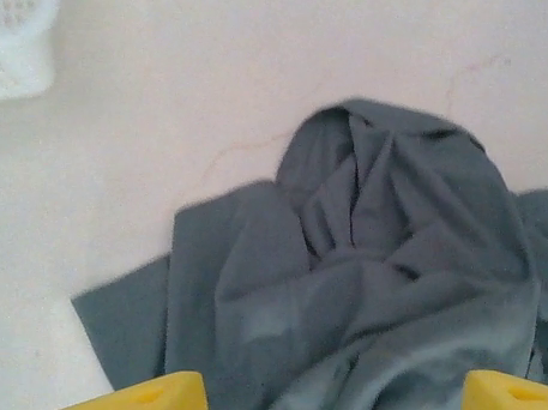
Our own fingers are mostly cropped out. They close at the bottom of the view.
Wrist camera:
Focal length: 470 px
By how much should the gripper move forward to bring its tips level with the cloth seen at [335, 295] (m)? A rough figure will do.
Answer:
0.20
